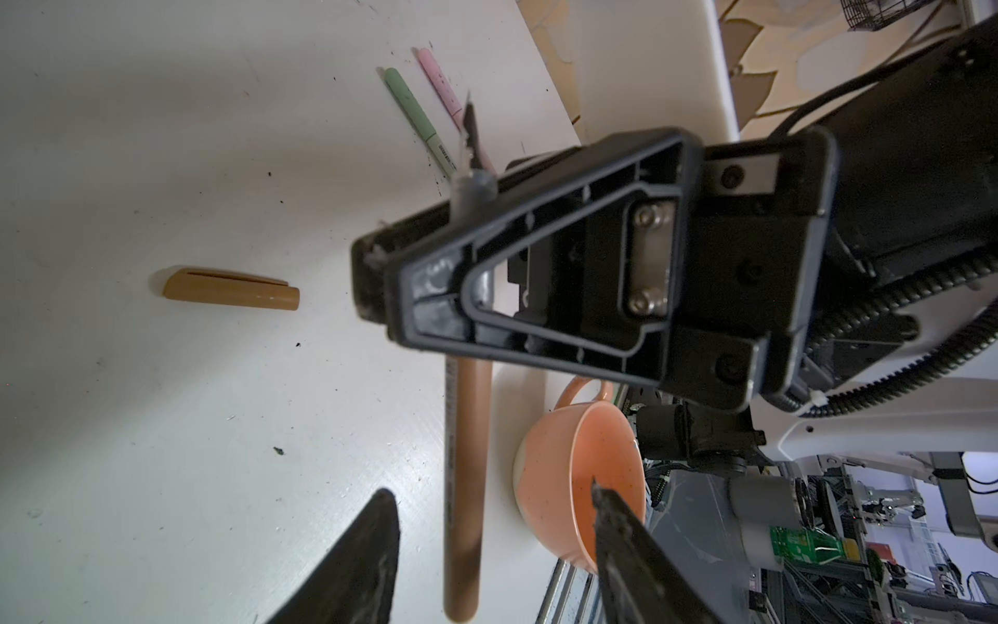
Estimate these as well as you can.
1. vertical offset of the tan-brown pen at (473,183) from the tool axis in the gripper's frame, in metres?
0.077 up
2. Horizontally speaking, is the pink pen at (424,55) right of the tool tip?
no
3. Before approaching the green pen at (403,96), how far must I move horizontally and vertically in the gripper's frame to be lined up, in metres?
0.078 to the left; 0.108 up
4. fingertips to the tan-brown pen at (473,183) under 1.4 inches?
no
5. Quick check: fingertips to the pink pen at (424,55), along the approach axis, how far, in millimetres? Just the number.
341
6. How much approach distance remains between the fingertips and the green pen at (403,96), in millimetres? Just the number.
287
